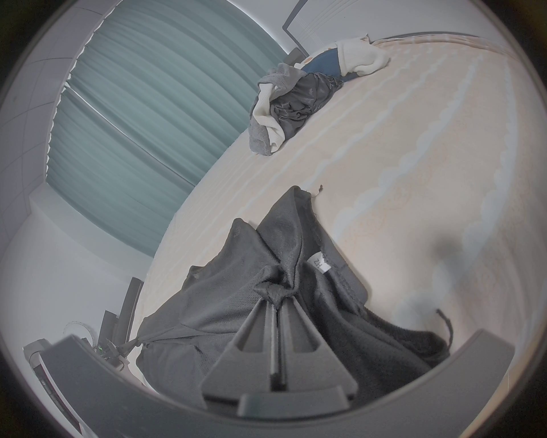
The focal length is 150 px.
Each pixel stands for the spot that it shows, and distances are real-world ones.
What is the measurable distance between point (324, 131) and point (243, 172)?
23.0 centimetres

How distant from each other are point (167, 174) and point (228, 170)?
1.368 meters

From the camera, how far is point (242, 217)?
23.8 centimetres

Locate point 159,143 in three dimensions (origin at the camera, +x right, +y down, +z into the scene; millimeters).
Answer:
(-1179, -787, 1192)

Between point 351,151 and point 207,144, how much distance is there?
1.591 meters

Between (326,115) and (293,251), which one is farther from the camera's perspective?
(326,115)

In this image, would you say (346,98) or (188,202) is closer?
(346,98)

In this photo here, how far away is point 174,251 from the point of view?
1.604ft

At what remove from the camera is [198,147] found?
1.346 m

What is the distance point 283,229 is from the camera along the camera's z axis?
134 mm

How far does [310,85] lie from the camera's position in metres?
0.276

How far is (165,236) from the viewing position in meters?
1.005

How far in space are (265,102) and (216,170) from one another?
2.077ft

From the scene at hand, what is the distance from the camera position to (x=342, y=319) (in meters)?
0.068

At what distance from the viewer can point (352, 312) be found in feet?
0.235

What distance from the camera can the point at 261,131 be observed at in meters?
0.294

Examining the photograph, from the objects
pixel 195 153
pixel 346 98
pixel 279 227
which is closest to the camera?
pixel 279 227

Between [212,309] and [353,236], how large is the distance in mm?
150

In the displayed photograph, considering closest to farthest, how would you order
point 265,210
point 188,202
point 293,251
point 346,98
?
point 293,251 → point 265,210 → point 346,98 → point 188,202

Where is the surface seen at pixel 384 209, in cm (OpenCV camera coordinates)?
(8.1, -0.7, 9.2)

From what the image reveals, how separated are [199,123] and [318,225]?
163.2 centimetres

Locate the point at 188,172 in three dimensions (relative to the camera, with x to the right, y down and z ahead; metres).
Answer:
(-0.945, -0.520, 1.475)

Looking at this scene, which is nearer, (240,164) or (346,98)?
(346,98)
